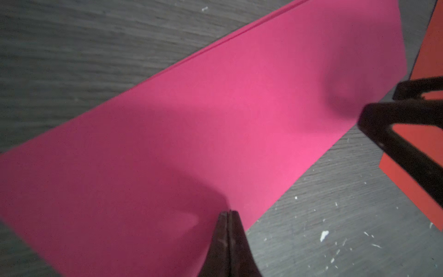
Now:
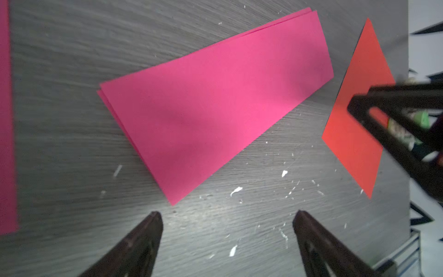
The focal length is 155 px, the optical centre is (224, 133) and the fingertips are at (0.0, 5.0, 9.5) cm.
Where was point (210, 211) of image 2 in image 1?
out of view
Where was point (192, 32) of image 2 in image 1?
[149, 36]
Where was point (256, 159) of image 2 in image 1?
[281, 228]
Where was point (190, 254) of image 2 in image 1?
out of view
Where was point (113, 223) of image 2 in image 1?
out of view
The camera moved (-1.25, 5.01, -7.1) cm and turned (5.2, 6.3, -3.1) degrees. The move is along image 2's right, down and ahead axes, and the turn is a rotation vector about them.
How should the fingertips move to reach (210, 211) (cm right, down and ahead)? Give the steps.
Same point in image 1: out of view, so can't triangulate
Depth by eye: about 15.4 cm
Right of the camera: about -1.5 cm
Down from the camera: about 7.2 cm
Offset = (right, down, depth) - fingertips = (-1.5, 7.2, 15.4) - (0.0, 5.0, 9.5) = (-1.5, 2.2, 5.9) cm
Would closing now pinch that exact spot? no
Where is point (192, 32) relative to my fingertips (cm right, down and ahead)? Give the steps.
Same point in image 1: (149, 36)
Lens distortion: small
Corrected for the turn = (149, 36) rotated by (-5.2, -6.3, 3.1) degrees = (137, 45)
Disparity in x = 137 - 192 = -55 px
Pixels from centre = 137 - 224 = -87 px
Depth = (focal length * move right - pixels from centre * move ahead) / disparity = (155 * (-1.25) - (-87) * (-7.1)) / (-55) = (-193.75 - 617.7) / (-55) = -811.45 / (-55) = 14.8 cm
Right of the camera: about -3.1 cm
Down from the camera: about -9.1 cm
Offset = (right, down, depth) - fingertips = (-3.1, -9.1, 14.8) - (0.0, 5.0, 9.5) = (-3.1, -14.1, 5.3) cm
Would closing now pinch that exact spot? no
